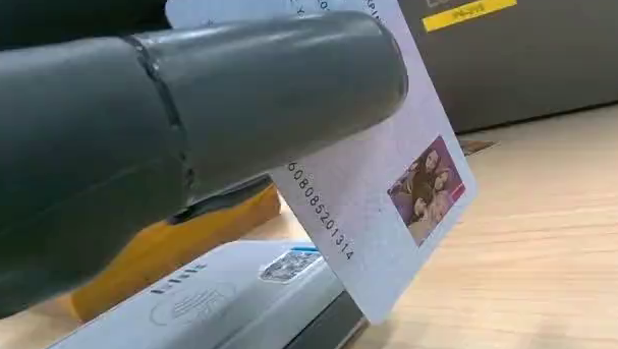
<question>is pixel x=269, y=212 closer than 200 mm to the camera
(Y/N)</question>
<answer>N</answer>
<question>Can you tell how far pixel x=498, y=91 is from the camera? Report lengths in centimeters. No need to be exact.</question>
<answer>About 37 cm.</answer>
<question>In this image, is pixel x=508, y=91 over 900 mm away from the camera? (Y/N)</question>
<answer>N</answer>
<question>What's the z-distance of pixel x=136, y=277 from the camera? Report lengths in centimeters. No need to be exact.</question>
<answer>Maybe 27 cm.</answer>
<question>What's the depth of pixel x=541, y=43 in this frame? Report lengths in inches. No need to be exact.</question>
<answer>Close to 13 in.</answer>
